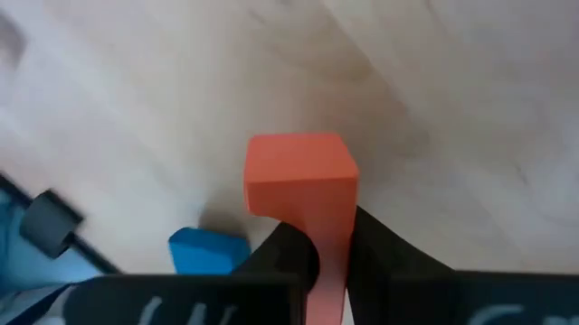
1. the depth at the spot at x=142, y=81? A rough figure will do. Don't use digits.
Twelve centimetres.
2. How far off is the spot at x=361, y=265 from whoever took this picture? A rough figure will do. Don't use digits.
Seven centimetres.
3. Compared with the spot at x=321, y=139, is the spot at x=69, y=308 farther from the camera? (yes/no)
No.
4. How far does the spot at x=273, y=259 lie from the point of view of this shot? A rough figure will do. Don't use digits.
Six centimetres.
